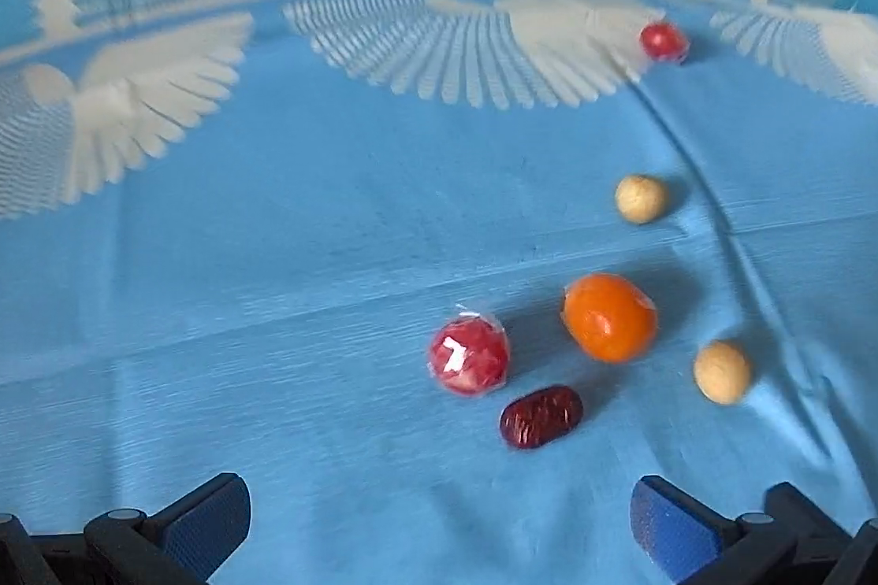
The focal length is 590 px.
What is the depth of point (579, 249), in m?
0.27
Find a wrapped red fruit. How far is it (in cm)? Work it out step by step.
Location: (470, 358)
Edge pixels: (428, 355), (510, 355)
Apparent span = 510 − 428 = 82 px
Physical span ≈ 3.1 cm
Distance from the camera = focal length × physical span ÷ apparent span = 590 × 3.1 ÷ 82 = 22.3 cm
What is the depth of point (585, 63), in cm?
33.9
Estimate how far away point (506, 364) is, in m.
0.22
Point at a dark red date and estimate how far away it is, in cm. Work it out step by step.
Location: (541, 417)
Edge pixels: (501, 436), (580, 399)
Apparent span = √((580 − 501)² + (436 − 399)²) = 87 px
Physical span ≈ 3.3 cm
Distance from the camera = focal length × physical span ÷ apparent span = 590 × 3.3 ÷ 87 = 22.4 cm
